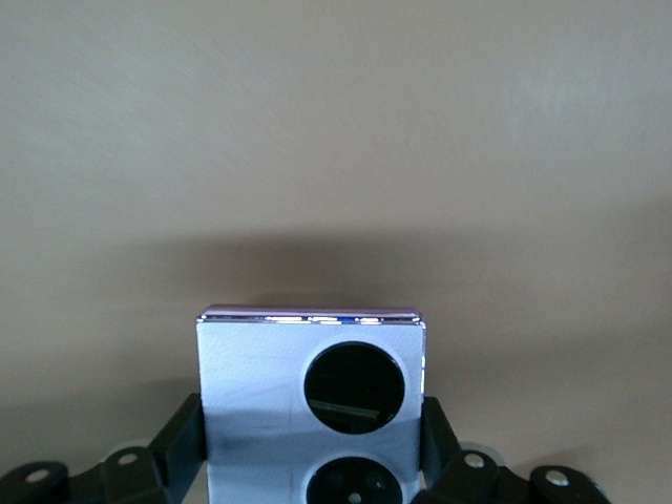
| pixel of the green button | not in view |
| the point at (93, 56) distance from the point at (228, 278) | 100 millimetres |
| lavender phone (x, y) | (311, 390) |
